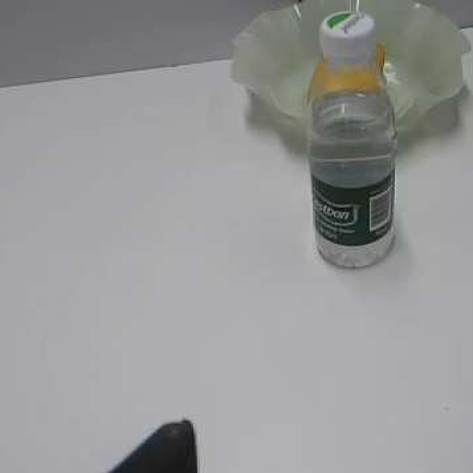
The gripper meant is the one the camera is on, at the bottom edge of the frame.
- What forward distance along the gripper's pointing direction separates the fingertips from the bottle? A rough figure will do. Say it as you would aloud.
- Three hundred five millimetres
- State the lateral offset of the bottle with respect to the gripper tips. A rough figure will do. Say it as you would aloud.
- Thirteen millimetres to the right
